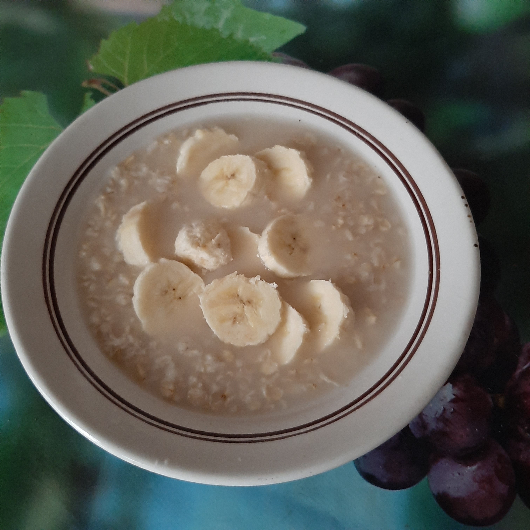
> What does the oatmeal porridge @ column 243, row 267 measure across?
14.9cm, roughly.
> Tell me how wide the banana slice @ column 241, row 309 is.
I'd say 3.6cm.
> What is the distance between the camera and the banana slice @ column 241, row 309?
Looks like 27.2cm.
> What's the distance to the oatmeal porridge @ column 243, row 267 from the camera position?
28.6cm, roughly.
